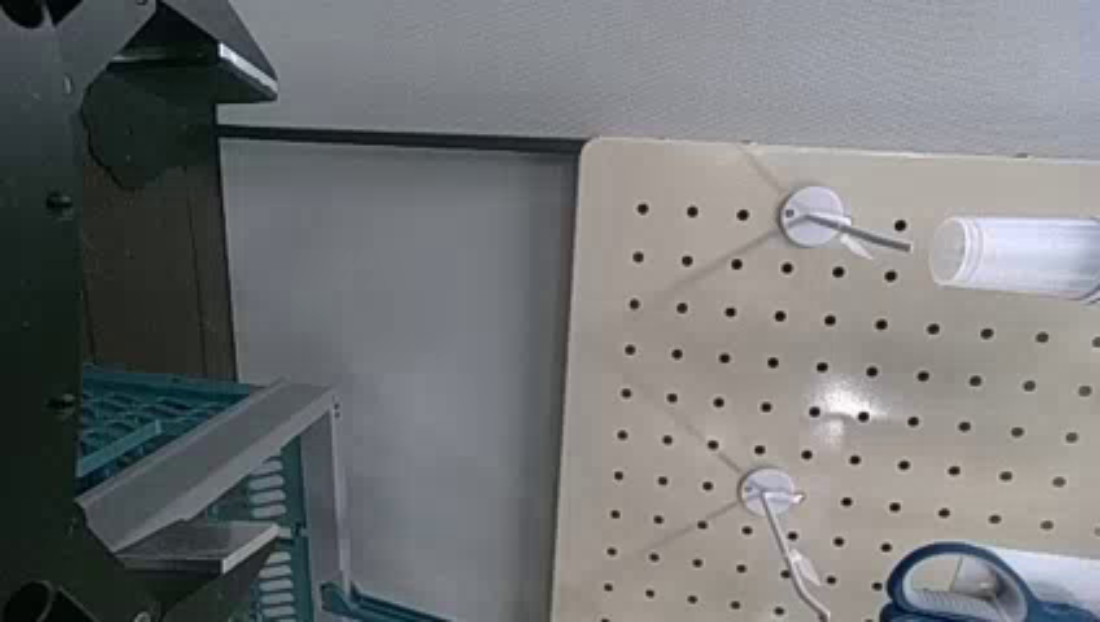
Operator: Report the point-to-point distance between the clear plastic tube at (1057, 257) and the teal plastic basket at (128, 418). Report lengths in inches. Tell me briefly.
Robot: Best guess: 16.1 inches.
